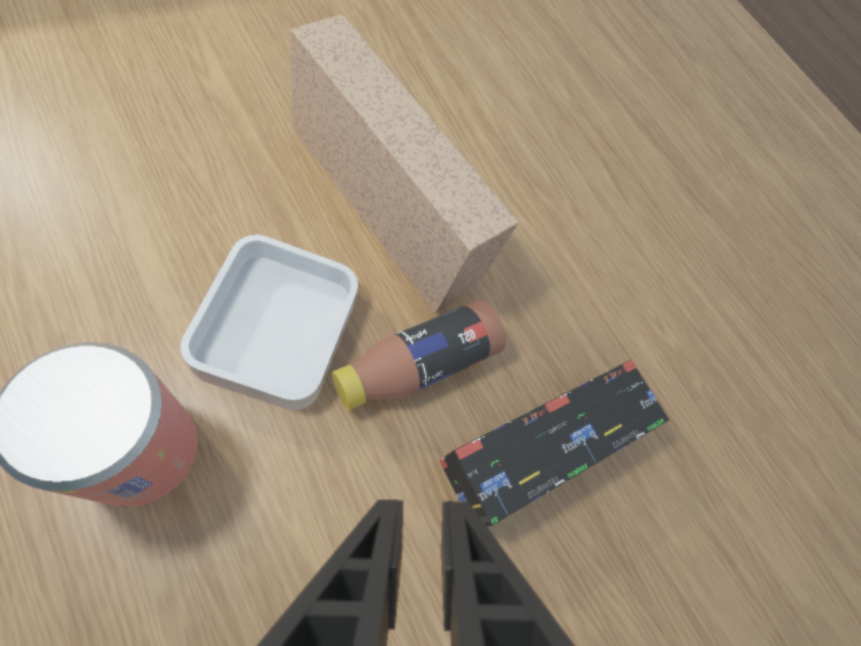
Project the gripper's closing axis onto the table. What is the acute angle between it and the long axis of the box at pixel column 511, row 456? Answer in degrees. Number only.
29

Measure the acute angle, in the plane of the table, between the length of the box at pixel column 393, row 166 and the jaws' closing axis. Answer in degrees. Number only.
51

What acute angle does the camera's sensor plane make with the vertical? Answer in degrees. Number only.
63

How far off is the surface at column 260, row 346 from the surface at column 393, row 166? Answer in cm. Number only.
16.7

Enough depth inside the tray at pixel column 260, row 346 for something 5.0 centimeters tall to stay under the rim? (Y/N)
N

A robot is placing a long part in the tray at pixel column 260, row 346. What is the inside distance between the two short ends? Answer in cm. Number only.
10.5

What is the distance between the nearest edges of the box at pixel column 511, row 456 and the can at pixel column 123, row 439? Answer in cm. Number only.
17.0

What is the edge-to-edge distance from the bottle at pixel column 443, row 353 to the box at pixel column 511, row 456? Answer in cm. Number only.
5.1

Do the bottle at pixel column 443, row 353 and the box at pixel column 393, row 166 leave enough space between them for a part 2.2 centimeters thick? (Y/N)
N

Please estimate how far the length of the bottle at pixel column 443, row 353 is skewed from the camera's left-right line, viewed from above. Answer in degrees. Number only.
28

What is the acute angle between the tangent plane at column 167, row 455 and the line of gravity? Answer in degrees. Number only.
0

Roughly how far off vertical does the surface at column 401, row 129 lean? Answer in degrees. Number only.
90

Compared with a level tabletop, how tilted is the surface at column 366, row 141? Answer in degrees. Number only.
90

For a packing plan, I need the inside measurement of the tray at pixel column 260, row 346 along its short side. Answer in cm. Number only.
8.9

